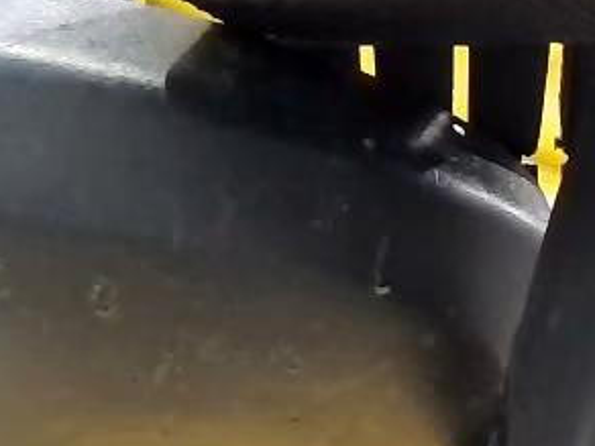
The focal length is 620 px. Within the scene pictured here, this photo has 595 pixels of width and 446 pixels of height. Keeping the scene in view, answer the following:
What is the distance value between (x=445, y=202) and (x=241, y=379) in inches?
1.55

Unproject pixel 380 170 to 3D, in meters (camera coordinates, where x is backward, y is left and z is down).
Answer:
(-0.088, -0.011, -0.007)

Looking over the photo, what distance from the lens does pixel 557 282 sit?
0.07 metres

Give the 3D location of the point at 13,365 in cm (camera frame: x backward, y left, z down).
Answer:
(-10.3, 3.8, 1.9)

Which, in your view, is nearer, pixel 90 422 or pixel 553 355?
pixel 553 355

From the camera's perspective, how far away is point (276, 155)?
0.09 meters

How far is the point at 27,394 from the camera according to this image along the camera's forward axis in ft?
0.34

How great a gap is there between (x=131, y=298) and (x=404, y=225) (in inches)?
1.50

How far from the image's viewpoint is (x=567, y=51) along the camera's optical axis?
85 millimetres

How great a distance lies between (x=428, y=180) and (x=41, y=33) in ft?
0.18

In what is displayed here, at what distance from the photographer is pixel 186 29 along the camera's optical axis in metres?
0.10

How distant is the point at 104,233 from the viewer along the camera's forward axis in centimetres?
9.1

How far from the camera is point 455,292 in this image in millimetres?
89

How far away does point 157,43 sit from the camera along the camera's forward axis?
9.4 cm

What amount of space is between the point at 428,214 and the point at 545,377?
0.03 meters
